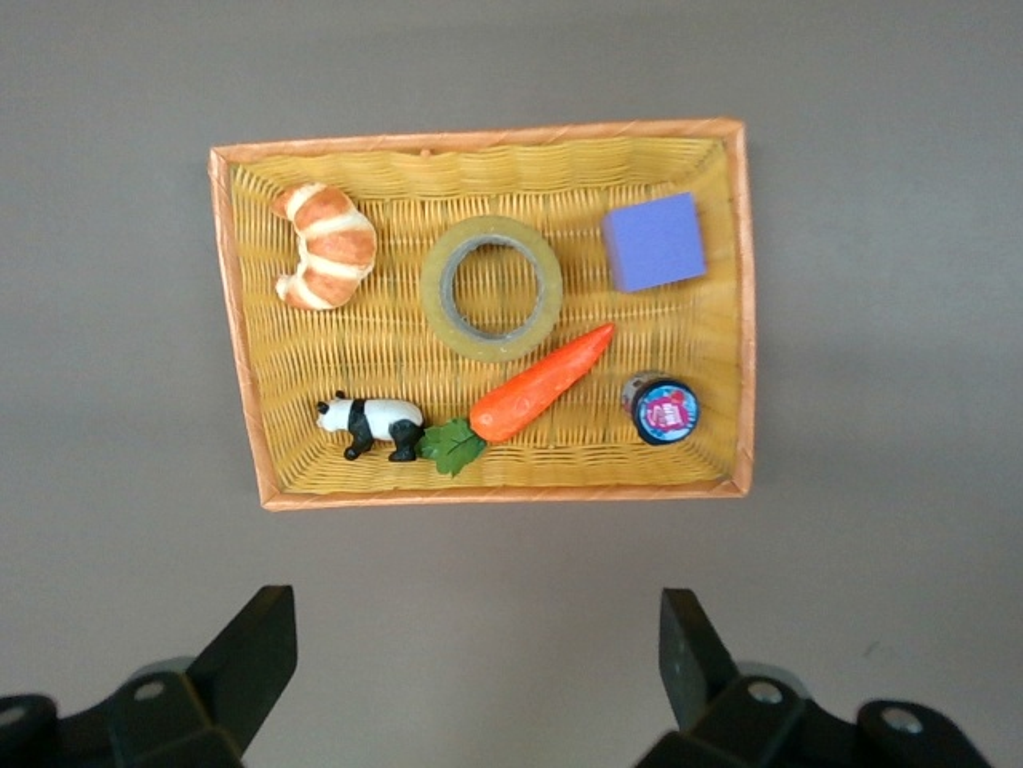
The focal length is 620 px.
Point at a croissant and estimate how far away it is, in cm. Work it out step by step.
Location: (336, 232)
Edges: (322, 184), (327, 307)
Size in the image = sqrt((327 - 322)^2 + (307 - 184)^2) = 123 px
Physical size ≈ 9.5 cm
Depth = focal length * physical size / size in the image = 620 * 9.5 / 123 = 47.9 cm
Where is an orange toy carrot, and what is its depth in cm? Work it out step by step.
Location: (509, 407)
Edges: (431, 458), (611, 337)
Size in the image = sqrt((611 - 431)^2 + (458 - 337)^2) = 217 px
Physical size ≈ 17.8 cm
Depth = focal length * physical size / size in the image = 620 * 17.8 / 217 = 50.9 cm
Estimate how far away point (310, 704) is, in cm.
59.9
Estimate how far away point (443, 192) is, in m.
0.508
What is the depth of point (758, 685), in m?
0.106
